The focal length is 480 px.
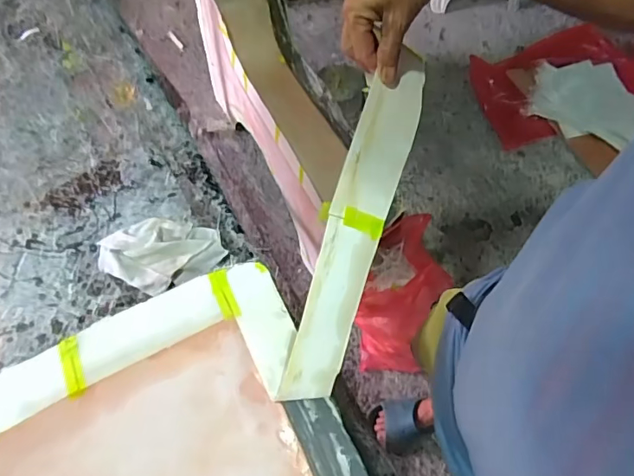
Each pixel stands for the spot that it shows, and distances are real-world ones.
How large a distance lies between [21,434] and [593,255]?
516 mm

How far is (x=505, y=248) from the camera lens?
142.8 cm

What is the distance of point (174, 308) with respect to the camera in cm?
52.2

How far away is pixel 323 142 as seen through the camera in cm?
115.4

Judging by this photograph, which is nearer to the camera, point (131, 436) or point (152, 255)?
point (131, 436)

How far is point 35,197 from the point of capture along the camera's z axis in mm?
767

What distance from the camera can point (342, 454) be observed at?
450mm

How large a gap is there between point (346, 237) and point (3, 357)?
20.62 inches

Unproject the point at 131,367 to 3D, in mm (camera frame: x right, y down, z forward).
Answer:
(-182, 127, 500)

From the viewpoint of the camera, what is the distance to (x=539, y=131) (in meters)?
1.56

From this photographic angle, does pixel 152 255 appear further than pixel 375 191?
Yes

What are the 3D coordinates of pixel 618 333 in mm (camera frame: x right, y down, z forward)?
(156, 49, 239)

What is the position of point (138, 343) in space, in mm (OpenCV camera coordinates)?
(-179, 106, 512)

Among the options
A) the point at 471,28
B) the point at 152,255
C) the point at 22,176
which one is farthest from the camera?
the point at 471,28

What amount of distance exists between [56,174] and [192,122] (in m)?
0.80

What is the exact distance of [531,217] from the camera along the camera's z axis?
1.44 meters

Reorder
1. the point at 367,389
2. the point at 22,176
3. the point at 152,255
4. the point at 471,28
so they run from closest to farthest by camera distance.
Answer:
the point at 152,255, the point at 22,176, the point at 367,389, the point at 471,28

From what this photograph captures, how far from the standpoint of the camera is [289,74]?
3.989 feet

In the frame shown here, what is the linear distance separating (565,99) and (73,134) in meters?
1.47

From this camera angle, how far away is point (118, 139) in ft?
2.61

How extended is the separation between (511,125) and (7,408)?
5.117 feet

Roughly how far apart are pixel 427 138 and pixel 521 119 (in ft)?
1.08

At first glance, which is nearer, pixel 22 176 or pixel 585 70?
pixel 22 176
